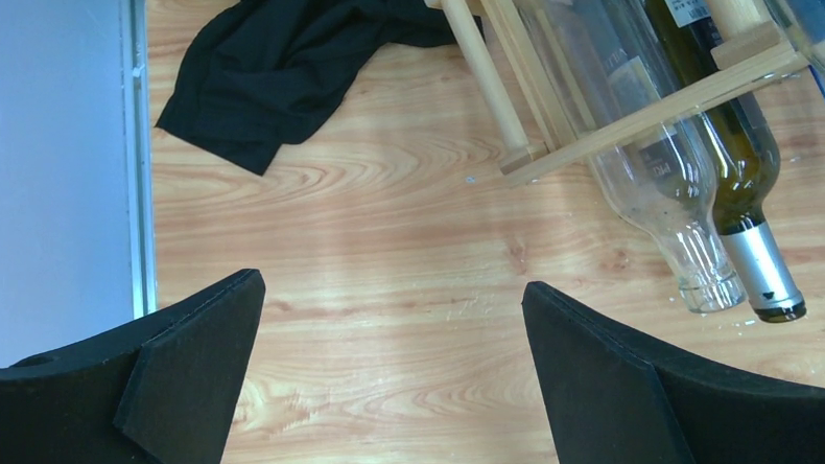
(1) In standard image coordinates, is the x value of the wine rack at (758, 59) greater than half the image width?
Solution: yes
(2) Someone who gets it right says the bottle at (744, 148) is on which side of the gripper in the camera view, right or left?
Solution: right
